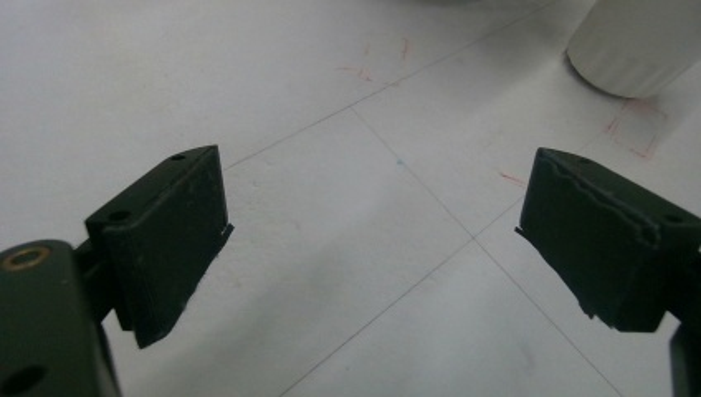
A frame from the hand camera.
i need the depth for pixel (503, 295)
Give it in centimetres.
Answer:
15.1
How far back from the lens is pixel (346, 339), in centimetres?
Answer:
13.6
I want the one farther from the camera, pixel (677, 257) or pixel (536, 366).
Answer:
pixel (536, 366)
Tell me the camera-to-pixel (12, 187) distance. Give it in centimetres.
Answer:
15.0
